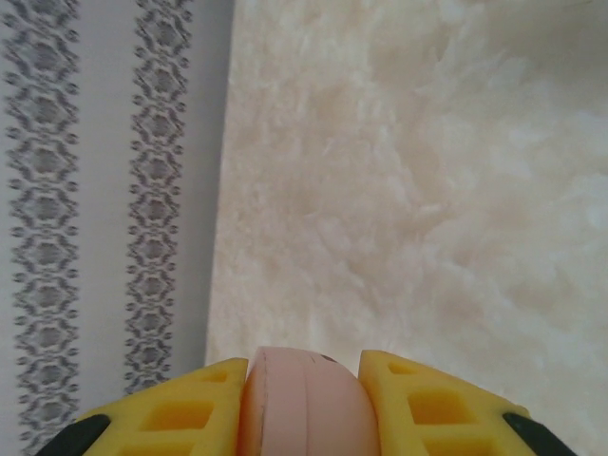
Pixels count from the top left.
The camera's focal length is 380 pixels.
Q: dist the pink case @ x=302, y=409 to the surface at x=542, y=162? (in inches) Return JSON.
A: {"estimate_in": 6.9}
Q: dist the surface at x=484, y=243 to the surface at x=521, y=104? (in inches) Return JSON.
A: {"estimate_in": 3.0}
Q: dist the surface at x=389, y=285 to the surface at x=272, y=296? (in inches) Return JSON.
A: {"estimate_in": 6.7}
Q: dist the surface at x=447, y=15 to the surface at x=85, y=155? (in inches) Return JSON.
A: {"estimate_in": 17.8}
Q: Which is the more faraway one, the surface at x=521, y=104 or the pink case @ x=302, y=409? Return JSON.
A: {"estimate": "surface at x=521, y=104"}
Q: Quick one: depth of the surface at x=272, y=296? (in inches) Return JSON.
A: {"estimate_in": 16.0}
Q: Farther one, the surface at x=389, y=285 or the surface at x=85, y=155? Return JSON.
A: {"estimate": "surface at x=85, y=155"}
